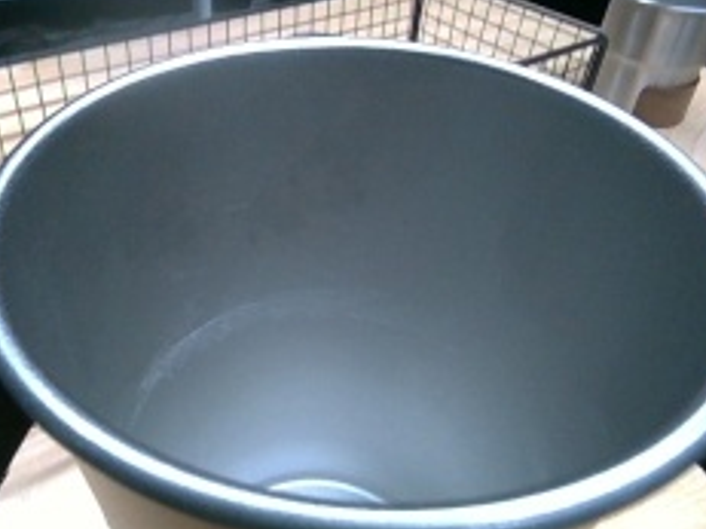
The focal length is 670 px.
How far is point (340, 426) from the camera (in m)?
0.14
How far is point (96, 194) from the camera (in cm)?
9.2
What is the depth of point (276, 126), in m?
0.11
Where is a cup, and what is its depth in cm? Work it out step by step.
Position in the image: (667, 10)
Edge pixels: (605, 15), (704, 64)
Size in pixels = √((704 − 605)² + (64 − 15)²) = 110 px
Actual size ≈ 6.9 cm
Depth = focal length × actual size ÷ size in pixels = 670 × 6.9 ÷ 110 = 42.0 cm
